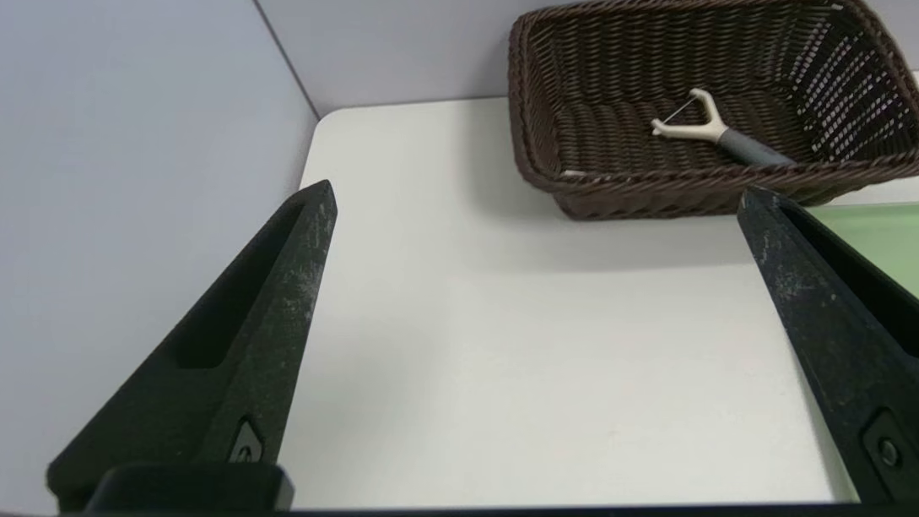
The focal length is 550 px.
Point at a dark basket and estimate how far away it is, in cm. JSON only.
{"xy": [786, 49], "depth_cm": 49.3}
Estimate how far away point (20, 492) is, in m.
0.256
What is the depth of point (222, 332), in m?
0.080
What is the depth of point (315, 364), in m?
0.432
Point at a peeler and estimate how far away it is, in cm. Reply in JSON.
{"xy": [733, 142], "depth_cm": 47.0}
